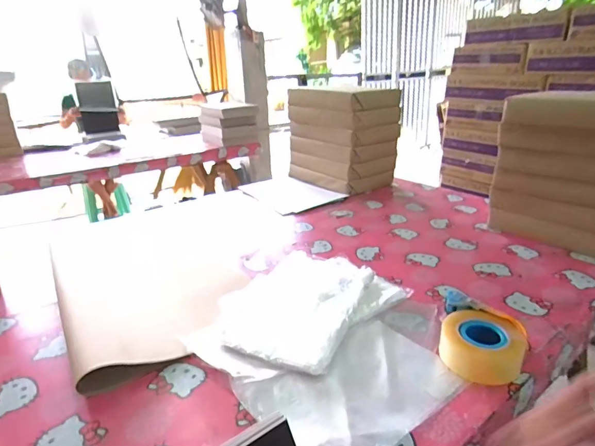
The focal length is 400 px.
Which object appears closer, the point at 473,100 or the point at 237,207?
the point at 237,207

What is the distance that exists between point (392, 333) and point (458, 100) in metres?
1.722

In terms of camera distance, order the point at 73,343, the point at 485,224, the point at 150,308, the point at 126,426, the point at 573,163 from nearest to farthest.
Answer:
the point at 126,426 → the point at 73,343 → the point at 150,308 → the point at 573,163 → the point at 485,224

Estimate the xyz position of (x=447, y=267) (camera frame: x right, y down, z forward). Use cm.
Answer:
(35.2, 10.4, 94.1)

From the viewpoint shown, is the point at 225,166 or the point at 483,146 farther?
the point at 225,166

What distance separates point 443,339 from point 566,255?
1.771 feet

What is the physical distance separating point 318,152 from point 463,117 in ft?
3.245

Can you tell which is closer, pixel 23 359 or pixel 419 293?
pixel 23 359

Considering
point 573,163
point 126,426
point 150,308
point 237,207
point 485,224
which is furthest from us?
point 237,207

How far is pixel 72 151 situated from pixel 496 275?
8.113 ft

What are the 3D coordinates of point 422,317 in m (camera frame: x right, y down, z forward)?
(0.240, 0.183, 0.776)

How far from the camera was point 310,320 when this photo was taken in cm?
74.7

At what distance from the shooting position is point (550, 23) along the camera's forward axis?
1789 mm

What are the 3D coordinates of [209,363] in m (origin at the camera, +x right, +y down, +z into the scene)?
(-0.146, 0.233, 0.666)

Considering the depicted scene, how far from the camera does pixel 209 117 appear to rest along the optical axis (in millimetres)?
2421

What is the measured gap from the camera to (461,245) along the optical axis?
3.485 ft

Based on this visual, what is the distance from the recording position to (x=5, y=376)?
670mm

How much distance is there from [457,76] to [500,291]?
1.565 m

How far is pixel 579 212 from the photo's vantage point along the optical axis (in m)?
1.021

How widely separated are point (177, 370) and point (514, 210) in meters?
1.013

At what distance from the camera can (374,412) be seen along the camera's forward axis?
58.1cm

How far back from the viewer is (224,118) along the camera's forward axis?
7.754 ft

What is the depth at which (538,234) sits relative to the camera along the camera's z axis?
1139 millimetres
